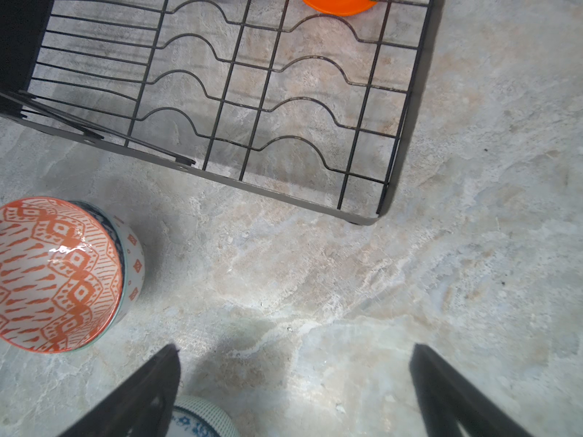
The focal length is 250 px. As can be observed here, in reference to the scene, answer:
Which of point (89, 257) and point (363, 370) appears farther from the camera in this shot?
point (89, 257)

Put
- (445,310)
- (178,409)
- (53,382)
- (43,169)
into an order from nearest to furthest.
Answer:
1. (178,409)
2. (445,310)
3. (53,382)
4. (43,169)

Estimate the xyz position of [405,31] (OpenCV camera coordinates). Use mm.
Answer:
(107, -163, 226)

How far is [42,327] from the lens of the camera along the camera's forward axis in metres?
0.209

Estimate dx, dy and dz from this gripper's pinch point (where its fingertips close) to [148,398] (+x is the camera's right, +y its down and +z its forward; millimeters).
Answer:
(-43, -5, -27)

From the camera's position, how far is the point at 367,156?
0.225 meters

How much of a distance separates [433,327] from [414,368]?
134 mm

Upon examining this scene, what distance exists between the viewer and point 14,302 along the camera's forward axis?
0.209 meters

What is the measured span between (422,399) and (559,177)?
0.728 ft

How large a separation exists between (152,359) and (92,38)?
377 mm

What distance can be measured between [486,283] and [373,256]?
0.307ft

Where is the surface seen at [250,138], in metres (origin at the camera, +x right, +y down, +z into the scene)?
(-0.042, -0.075, 0.249)

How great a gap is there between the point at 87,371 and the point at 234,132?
0.285 m

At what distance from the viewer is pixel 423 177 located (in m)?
0.215

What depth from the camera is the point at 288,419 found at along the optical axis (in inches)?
8.80

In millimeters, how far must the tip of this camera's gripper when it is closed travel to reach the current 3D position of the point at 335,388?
157

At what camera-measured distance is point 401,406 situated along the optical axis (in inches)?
8.09

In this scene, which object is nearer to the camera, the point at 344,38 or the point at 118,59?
the point at 344,38

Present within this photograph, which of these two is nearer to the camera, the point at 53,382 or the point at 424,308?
the point at 424,308

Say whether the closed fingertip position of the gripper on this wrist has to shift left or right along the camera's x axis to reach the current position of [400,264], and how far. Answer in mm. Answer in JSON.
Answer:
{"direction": "right", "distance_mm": 94}

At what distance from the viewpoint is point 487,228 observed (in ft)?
0.663

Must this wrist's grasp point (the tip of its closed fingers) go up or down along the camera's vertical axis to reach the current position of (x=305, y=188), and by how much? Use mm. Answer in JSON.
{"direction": "up", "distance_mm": 78}

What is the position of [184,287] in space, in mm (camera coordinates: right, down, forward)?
(-110, 66, 255)

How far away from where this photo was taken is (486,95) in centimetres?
21.0

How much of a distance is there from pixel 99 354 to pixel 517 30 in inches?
19.70

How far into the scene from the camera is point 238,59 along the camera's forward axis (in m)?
0.254

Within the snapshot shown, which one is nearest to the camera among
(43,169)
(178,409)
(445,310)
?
(178,409)
